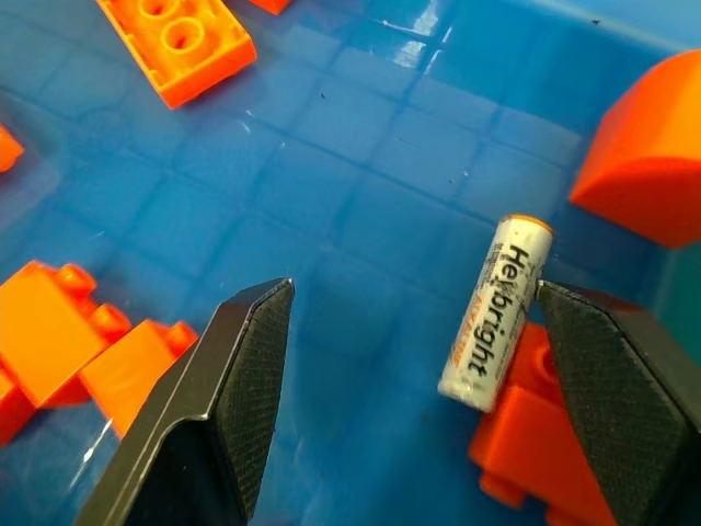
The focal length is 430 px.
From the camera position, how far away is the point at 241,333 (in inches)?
2.82

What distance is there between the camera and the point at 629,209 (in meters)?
0.111

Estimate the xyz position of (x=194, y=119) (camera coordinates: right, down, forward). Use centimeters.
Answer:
(-4.8, -4.5, 13.7)

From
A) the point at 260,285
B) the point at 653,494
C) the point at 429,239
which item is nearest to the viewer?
the point at 653,494

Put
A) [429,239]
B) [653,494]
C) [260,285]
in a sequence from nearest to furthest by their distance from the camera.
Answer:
[653,494] → [260,285] → [429,239]

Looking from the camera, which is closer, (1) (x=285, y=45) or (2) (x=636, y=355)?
(2) (x=636, y=355)

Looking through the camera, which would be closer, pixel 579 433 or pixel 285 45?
pixel 579 433

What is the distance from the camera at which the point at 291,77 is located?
140mm

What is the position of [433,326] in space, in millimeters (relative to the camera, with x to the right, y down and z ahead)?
(23, 17, 114)

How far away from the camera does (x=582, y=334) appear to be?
80mm

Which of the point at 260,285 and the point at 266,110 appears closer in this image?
the point at 260,285

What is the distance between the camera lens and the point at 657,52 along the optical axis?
0.439 feet

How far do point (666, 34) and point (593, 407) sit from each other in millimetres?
126

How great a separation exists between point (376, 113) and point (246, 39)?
0.149 ft

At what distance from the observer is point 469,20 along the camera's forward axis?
0.470 feet

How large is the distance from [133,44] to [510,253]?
0.127 meters

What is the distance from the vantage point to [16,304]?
0.338ft

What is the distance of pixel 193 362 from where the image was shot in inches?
2.62

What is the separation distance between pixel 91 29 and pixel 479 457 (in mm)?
181

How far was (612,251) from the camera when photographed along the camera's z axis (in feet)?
0.382

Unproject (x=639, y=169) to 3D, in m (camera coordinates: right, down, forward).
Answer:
(0.067, -0.021, 0.097)

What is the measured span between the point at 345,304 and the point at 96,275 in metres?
0.072

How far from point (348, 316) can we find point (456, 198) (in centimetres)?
4.6
